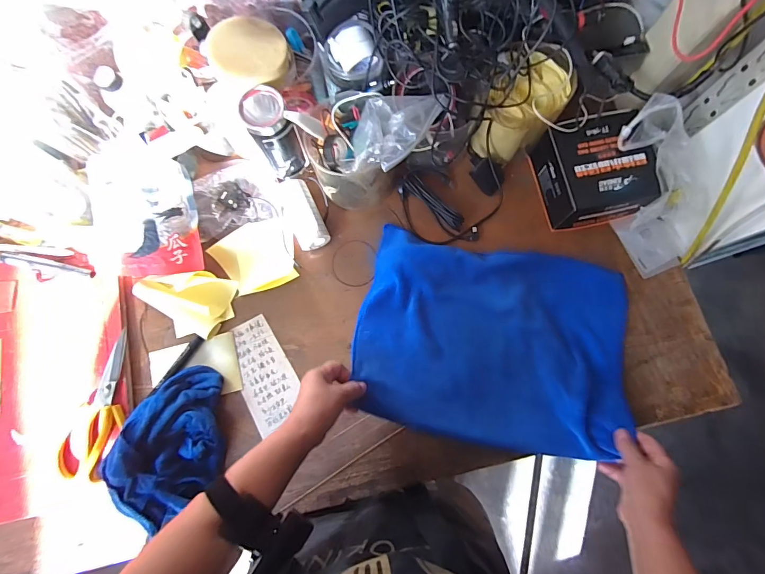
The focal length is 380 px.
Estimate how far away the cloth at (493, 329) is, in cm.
54.1
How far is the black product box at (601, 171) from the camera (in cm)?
56.9
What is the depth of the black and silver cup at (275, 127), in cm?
54.5
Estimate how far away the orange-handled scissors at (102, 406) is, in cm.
54.5
